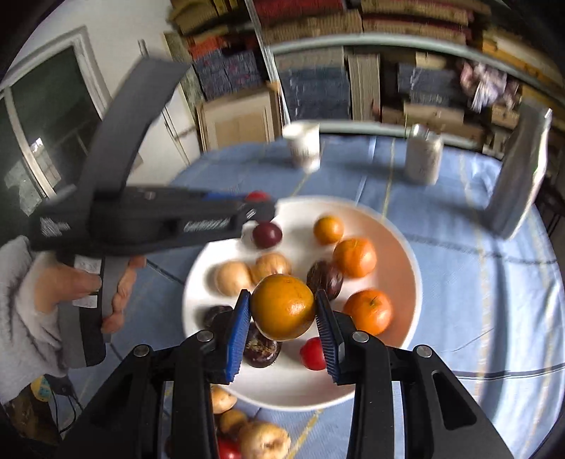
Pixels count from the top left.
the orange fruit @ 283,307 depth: 4.1 in
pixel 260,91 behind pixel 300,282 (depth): 36.7 in
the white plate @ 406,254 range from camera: 7.9 in
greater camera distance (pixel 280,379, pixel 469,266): pixel 469,266
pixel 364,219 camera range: 10.0 in
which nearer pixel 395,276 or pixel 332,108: pixel 395,276
